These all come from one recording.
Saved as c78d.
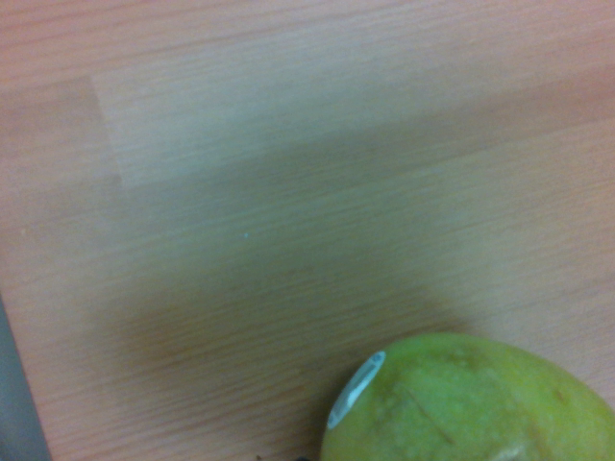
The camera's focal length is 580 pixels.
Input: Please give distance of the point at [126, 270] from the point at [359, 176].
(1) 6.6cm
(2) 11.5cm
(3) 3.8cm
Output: 1
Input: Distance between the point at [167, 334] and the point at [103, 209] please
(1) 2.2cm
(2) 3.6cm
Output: 2
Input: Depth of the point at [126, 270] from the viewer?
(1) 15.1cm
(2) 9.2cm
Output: 1
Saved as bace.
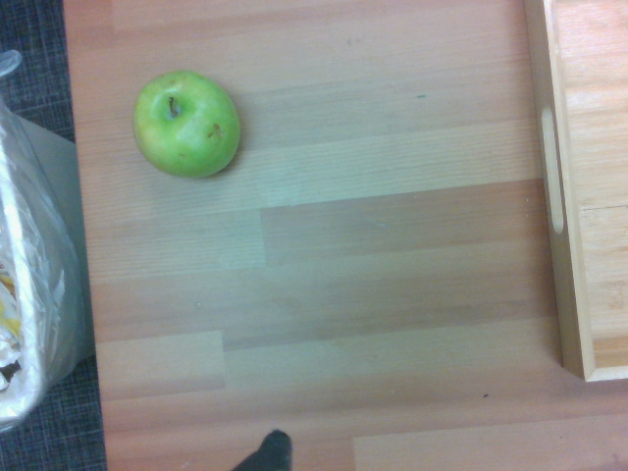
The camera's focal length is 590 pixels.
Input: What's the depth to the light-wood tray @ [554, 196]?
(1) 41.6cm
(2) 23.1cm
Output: 1
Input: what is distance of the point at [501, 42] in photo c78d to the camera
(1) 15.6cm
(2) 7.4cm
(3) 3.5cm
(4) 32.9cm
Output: 1
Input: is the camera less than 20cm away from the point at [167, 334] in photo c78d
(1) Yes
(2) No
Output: 1
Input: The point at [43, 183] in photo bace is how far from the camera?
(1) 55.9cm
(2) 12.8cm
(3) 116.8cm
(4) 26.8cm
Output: 1
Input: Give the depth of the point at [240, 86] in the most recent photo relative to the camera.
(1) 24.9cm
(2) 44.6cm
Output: 2
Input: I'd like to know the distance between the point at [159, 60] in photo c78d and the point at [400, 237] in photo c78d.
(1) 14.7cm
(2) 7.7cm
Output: 2
